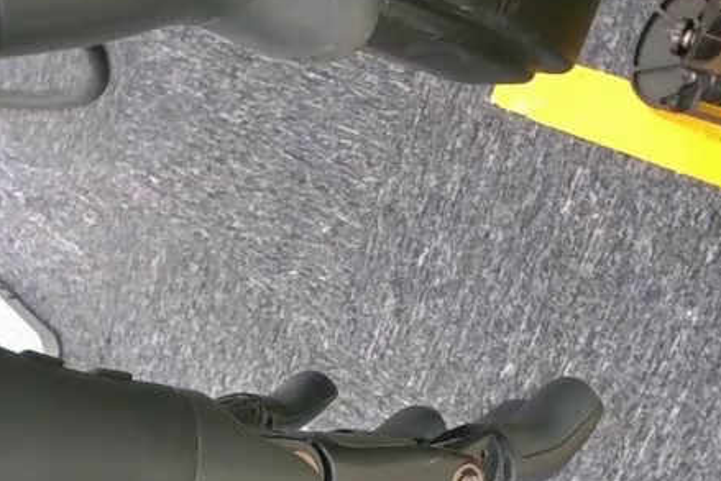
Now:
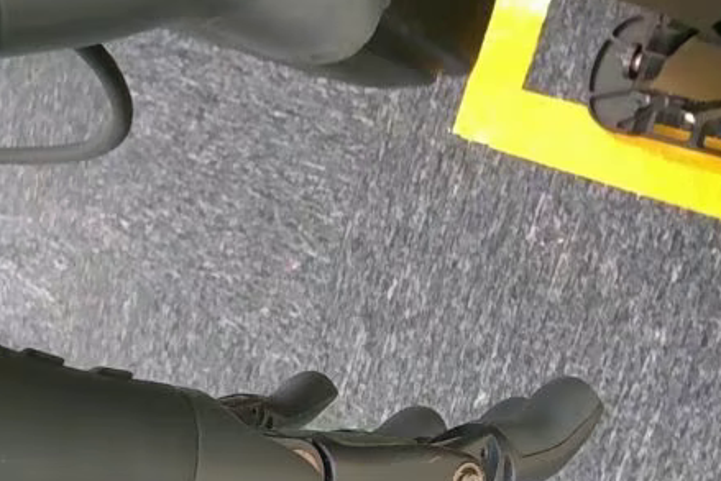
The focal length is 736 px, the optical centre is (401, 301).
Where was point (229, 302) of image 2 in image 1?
[257, 263]
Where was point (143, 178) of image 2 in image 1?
[174, 135]
